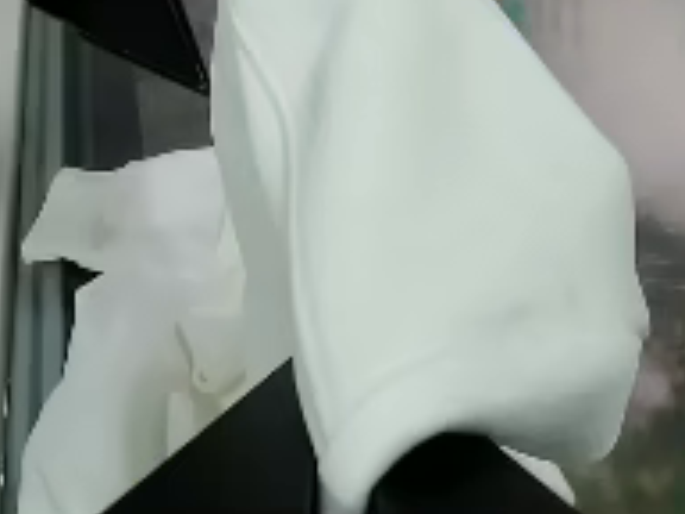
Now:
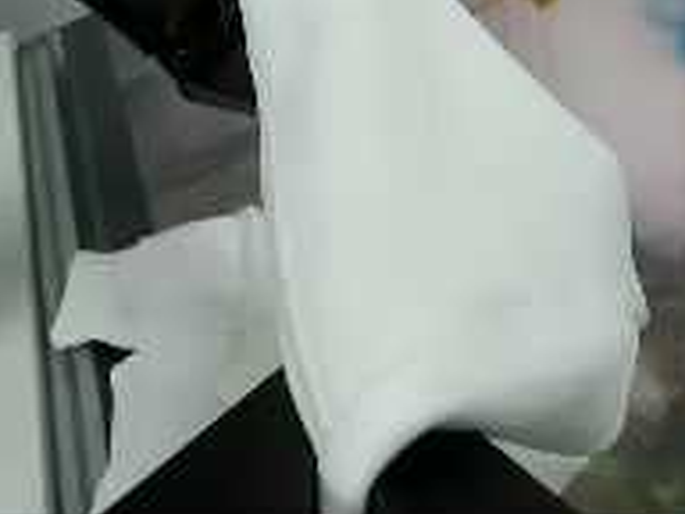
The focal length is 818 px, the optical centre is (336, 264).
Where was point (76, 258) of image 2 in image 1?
[59, 175]
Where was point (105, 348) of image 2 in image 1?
[73, 267]
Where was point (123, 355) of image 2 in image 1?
[90, 276]
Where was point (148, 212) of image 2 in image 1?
[139, 132]
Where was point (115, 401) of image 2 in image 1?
[76, 321]
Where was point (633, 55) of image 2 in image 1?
[671, 22]
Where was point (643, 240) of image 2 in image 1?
[660, 216]
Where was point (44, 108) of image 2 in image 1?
[44, 18]
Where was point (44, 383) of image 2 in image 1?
[7, 300]
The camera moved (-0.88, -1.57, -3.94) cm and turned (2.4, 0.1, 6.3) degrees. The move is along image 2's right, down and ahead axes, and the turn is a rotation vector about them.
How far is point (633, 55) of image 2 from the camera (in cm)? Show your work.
Same point in image 1: (671, 22)
Lens distortion: small
Without the rotation = (671, 22) rotated by (-2.4, -0.1, -6.3) degrees = (639, 24)
Shift in y = 24 - 55 = -31 px
Pixels from centre = 24 - 264 = -240 px
Depth = (focal length * move down - pixels from centre * move ahead) / shift = (818 * (-1.57) - (-240) * (-3.94)) / (-31) = (-1284.26 - 945.6) / (-31) = -2229.86 / (-31) = 71.9 cm
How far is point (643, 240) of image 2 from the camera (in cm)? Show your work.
Same point in image 1: (660, 216)
Lens distortion: small
Without the rotation = (660, 216) rotated by (-2.4, -0.1, -6.3) degrees = (652, 215)
Shift in y = 215 - 240 = -25 px
Pixels from centre = 215 - 264 = -49 px
Depth = (focal length * move down - pixels from centre * move ahead) / shift = (818 * (-1.57) - (-49) * (-3.94)) / (-25) = (-1284.26 - 193.06) / (-25) = -1477.32 / (-25) = 59.1 cm
